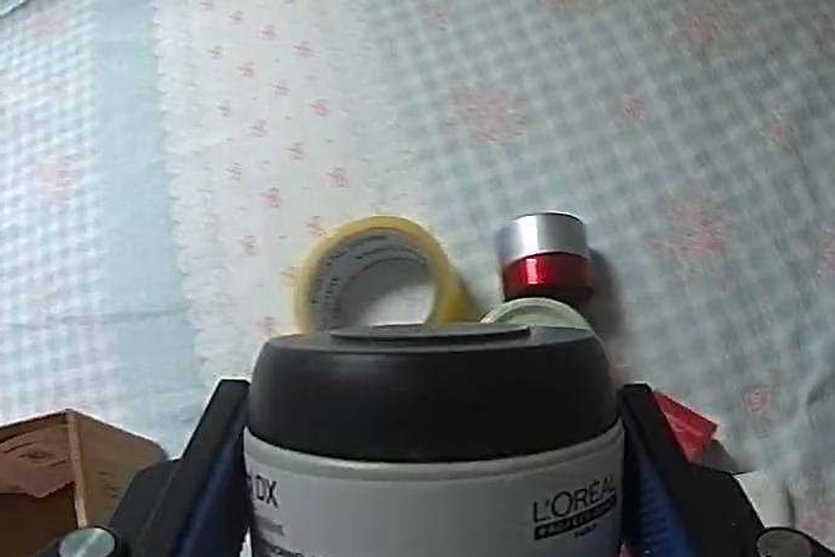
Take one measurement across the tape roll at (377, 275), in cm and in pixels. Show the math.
Actual span ≈ 9.7 cm
Edge pixels: (294, 277), (454, 267)
Span in the image = sqrt((454 - 294)^2 + (277 - 267)^2) = 160 px
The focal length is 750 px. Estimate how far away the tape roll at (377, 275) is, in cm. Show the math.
Depth = focal length * actual span / span in the image = 750 * 9.7 / 160 = 45.5 cm
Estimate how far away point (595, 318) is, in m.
0.432
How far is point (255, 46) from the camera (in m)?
0.588
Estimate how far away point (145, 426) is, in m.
0.470
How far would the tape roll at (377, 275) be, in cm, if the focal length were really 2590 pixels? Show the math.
Depth = focal length * actual span / span in the image = 2590 * 9.7 / 160 = 157.0 cm
